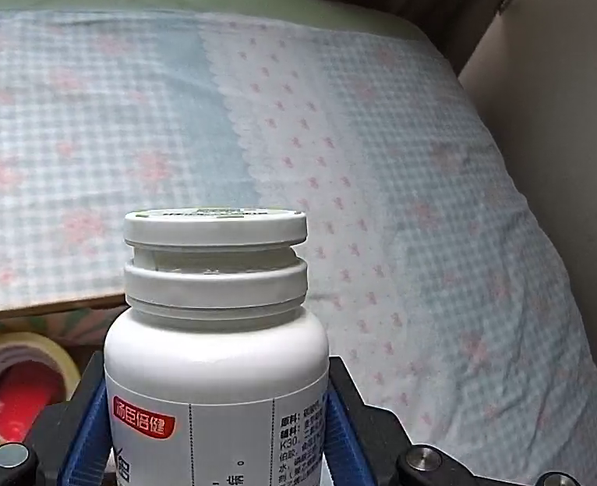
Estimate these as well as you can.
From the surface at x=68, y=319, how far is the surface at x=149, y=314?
roughly 11.4 inches
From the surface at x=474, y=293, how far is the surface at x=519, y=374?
roughly 5.1 inches
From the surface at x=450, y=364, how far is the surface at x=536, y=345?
roughly 6.8 inches
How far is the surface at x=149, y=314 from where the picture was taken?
roughly 3.4 inches
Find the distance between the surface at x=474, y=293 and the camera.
roughly 24.3 inches
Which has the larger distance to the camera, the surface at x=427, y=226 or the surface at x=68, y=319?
the surface at x=427, y=226
